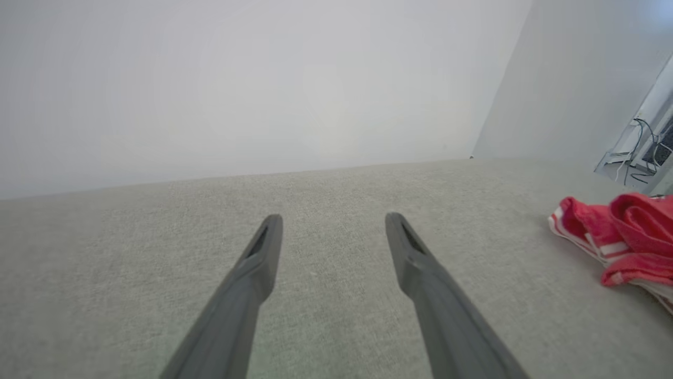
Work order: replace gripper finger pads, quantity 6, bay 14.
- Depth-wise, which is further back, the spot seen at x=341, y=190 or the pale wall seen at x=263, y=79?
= pale wall
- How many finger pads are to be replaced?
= 6 finger pads
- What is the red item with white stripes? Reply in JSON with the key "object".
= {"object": "folded cloth"}
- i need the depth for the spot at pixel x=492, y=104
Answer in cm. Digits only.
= 65.0
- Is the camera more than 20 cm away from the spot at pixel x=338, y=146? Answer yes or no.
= Yes.
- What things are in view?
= Gripper fingers, a cloth, a grey surface, pale walls, cables
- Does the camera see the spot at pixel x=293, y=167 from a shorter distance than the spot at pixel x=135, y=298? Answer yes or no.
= No.
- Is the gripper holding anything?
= No, it's empty.
